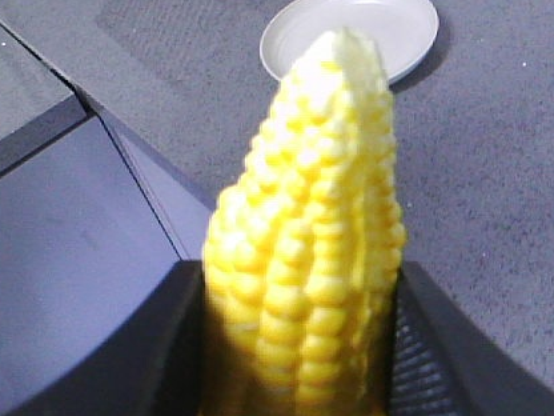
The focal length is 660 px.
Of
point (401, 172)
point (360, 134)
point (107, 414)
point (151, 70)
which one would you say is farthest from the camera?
point (151, 70)

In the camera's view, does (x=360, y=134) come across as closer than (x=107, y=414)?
No

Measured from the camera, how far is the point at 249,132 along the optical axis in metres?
0.697

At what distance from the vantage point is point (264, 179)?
0.102m

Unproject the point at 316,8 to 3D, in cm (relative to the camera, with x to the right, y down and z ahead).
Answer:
(4.8, -24.6, 79.5)

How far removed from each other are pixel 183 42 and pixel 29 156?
24.0cm

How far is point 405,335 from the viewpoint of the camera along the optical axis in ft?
0.343

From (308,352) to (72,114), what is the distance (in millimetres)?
804

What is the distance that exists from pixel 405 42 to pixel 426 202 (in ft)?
0.759

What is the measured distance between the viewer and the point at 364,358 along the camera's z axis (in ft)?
0.354

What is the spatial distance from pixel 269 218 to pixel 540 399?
0.044 meters

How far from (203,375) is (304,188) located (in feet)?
0.125

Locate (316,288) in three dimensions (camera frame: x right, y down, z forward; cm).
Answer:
(0.6, 1.2, 10.0)

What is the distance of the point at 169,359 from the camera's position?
89 millimetres

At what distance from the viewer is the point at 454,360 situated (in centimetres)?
8.5

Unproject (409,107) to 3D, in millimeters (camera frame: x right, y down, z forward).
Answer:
(133, -100, 650)

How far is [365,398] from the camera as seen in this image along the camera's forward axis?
11.1cm

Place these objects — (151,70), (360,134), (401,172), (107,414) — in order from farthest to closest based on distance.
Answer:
(151,70) > (401,172) > (360,134) > (107,414)

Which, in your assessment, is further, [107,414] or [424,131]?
[424,131]

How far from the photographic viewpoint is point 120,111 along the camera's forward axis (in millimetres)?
768

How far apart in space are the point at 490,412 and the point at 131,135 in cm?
71.5

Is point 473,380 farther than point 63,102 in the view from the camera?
No

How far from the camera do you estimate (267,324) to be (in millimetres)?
103
